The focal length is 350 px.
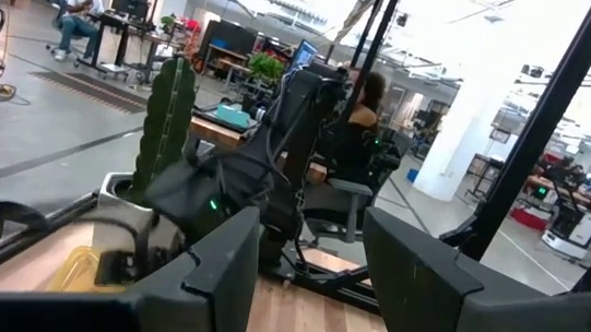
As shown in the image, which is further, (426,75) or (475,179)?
(475,179)

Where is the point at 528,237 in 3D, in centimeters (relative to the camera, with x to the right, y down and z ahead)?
(360.5, 110.9, 555.0)

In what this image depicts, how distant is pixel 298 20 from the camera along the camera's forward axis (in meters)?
5.12

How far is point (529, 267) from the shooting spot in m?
4.35

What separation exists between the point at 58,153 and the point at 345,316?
111.34 inches

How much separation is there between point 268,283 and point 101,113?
4.00m

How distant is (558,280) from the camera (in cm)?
423.4

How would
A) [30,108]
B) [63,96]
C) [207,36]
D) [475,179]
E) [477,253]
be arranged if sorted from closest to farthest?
[477,253] → [30,108] → [63,96] → [207,36] → [475,179]

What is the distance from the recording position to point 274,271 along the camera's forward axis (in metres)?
0.69

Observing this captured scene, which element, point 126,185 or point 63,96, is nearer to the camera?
point 126,185

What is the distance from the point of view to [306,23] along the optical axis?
5.13 m

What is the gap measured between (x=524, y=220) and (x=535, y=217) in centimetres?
18.0

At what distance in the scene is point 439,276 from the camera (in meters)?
0.07

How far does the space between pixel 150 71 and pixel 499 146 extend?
18.527ft

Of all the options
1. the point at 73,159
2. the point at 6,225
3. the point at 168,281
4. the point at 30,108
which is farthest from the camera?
the point at 30,108

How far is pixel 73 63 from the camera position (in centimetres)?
531.0

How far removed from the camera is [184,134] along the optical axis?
1.801 feet

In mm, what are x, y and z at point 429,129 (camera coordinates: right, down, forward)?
(2088, -571, 5557)

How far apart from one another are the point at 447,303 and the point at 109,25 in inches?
240.81

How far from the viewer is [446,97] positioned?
5.43m

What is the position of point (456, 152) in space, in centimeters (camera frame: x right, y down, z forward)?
(233.6, -20.0, 520.5)

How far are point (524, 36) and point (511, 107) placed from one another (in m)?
1.12

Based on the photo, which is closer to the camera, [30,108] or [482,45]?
[30,108]
